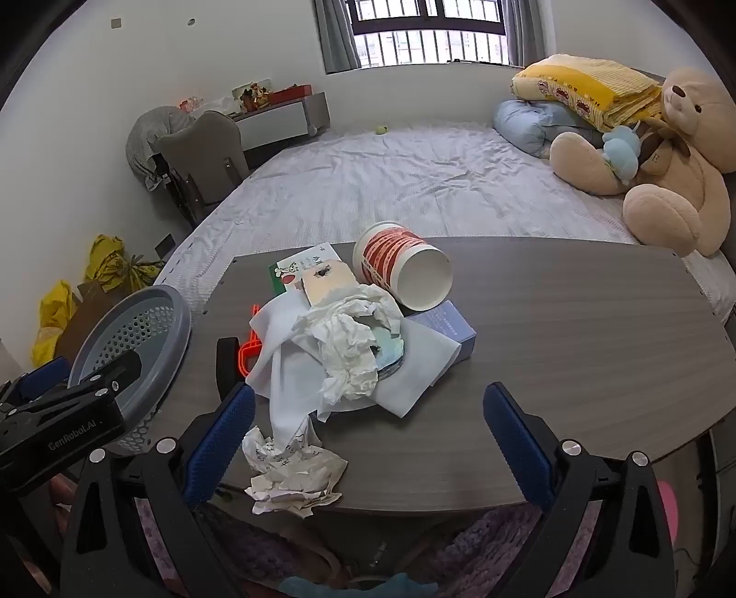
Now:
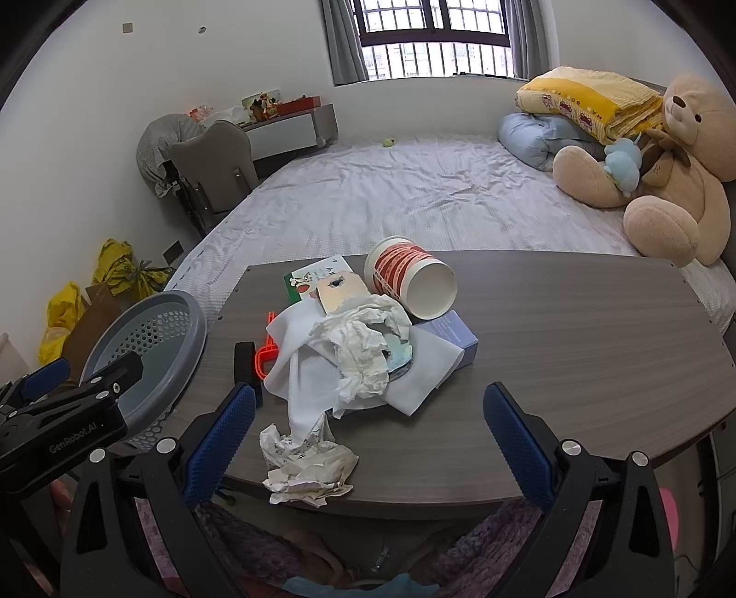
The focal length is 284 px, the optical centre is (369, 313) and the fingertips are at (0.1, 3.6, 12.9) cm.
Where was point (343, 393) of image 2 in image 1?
[328, 394]
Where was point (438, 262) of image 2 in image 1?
[431, 249]
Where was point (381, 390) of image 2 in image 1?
[369, 391]
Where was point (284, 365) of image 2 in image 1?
[266, 362]
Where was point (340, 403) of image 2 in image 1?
[325, 405]
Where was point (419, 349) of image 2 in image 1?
[411, 344]
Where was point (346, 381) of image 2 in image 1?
[331, 381]
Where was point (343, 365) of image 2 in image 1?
[328, 362]
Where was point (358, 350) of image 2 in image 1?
[344, 347]
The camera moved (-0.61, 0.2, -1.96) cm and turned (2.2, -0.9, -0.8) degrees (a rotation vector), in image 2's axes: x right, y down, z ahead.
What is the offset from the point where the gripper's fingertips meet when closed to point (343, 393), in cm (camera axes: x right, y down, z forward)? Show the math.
Match in image 1: (328, 394)
Lens distortion: too large to triangulate
Depth ≈ 18.8 cm
Right of the camera = (x − centre x) × depth ÷ focal length = (343 − 369) × 18.8 ÷ 284 = -1.7 cm
Down from the camera = (y − centre y) × depth ÷ focal length = (393 − 313) × 18.8 ÷ 284 = 5.3 cm
From the fingertips = (right, down, depth) − fingertips = (-1.7, 5.3, 18.8) − (0.1, 3.6, 12.9) = (-1.8, 1.7, 5.9) cm
Between the fingers? no
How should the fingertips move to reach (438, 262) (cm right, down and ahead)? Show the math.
Match in image 1: (431, 249)
Lens distortion: small
With the camera's turn undone = (431, 249) rotated by (-2.2, 0.9, 0.8) degrees = (436, 261)
Parallax in x = 436 − 438 = -2 px, too small to triangulate
Depth ≈ 23.2 cm
Right of the camera ≈ 5.8 cm
Down from the camera ≈ -4.3 cm
From the fingertips = (right, down, depth) − fingertips = (5.8, -4.3, 23.2) − (0.1, 3.6, 12.9) = (5.7, -7.9, 10.3) cm
Between the fingers? no
